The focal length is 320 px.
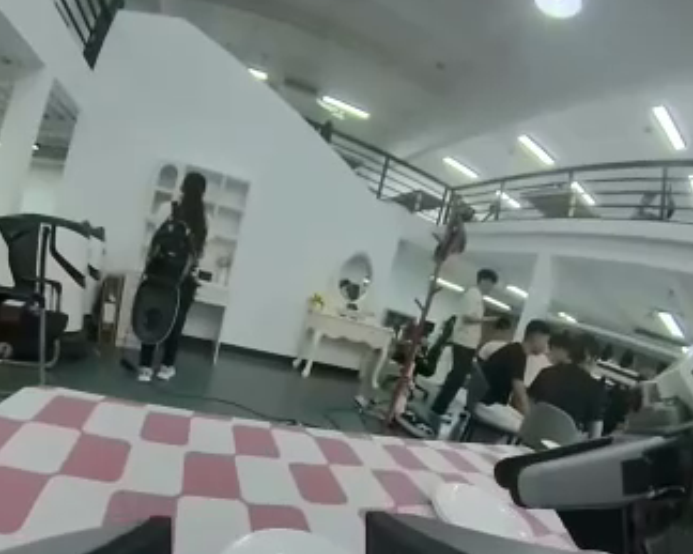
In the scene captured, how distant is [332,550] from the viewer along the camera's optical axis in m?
0.230

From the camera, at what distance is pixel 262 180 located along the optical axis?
3539mm

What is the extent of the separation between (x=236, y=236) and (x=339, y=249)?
1.276m

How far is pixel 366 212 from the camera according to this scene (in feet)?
13.889

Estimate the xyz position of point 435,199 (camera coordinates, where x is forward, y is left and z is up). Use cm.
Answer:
(685.5, -180.4, 158.1)

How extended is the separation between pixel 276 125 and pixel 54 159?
12.088 feet

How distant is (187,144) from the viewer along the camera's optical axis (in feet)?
10.341

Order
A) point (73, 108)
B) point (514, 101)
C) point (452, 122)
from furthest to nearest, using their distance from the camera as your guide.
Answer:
point (452, 122), point (514, 101), point (73, 108)

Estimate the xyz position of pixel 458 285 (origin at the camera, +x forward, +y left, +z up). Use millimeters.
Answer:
(6763, -2290, -125)

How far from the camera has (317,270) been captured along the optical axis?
154.61 inches

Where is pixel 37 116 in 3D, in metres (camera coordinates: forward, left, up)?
(1.949, 2.432, 1.565)

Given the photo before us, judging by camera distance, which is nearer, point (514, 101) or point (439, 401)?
point (439, 401)

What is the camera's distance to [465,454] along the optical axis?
621mm

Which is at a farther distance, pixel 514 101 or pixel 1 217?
pixel 514 101

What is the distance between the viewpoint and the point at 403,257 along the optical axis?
22.060 feet

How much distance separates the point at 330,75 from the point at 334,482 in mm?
8433

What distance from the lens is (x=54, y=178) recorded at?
385.8 centimetres

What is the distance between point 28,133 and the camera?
6.214ft

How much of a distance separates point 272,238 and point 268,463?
3.412 metres

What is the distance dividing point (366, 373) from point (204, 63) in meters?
4.177

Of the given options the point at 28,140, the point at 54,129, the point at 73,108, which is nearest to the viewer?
the point at 28,140

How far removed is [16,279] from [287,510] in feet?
8.052

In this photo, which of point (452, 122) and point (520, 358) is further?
point (452, 122)
